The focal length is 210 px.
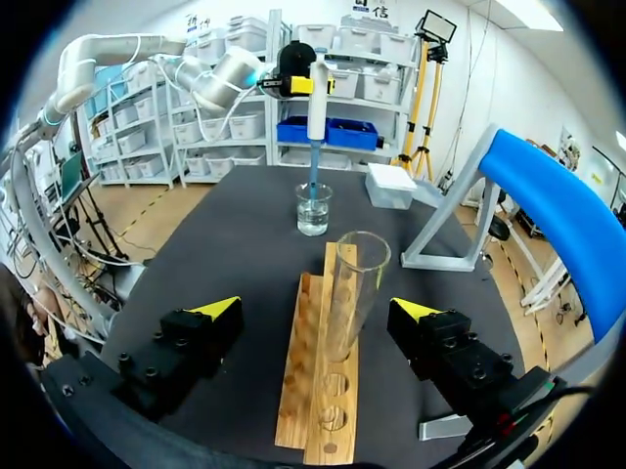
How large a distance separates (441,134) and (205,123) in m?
2.517

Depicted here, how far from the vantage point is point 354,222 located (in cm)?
43.5

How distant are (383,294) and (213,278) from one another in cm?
27.1

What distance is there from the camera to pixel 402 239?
395 mm

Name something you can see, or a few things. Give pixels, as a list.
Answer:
- clear glass test tube (351, 283)

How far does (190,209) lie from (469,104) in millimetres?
3271

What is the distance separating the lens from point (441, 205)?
27.0cm

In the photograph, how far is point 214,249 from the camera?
0.351 m

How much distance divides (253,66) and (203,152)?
2.145 meters

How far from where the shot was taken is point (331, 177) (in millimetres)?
605

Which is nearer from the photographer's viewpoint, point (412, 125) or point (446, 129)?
point (412, 125)

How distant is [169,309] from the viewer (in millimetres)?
242

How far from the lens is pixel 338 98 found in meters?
1.385

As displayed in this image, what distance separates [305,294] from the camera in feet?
0.880

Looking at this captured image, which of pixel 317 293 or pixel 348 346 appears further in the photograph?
pixel 317 293

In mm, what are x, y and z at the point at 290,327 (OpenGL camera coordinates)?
(-36, -132, -248)

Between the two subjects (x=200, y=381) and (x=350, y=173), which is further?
(x=350, y=173)

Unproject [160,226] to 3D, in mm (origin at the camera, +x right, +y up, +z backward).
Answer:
(-1469, 17, -1536)
